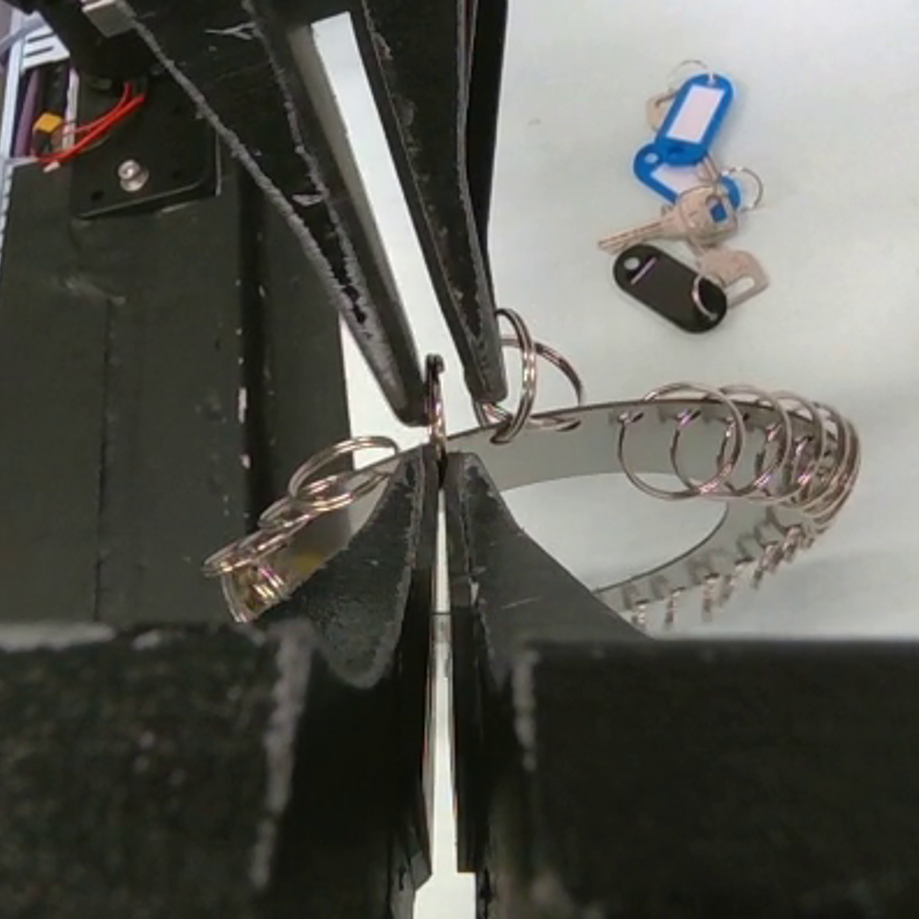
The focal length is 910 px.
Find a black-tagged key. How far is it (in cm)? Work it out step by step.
Location: (655, 279)
Edge pixels: (620, 256), (720, 320)
Size in the image = sqrt((720 - 620)^2 + (320 - 256)^2) = 119 px
Actual size: about 4.7 cm
Distance = focal length * actual size / size in the image = 910 * 4.7 / 119 = 35.9 cm
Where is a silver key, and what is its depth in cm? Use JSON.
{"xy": [685, 221], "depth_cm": 35.7}
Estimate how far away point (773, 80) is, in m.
0.38
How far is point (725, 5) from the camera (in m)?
0.40
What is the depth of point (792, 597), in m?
0.29
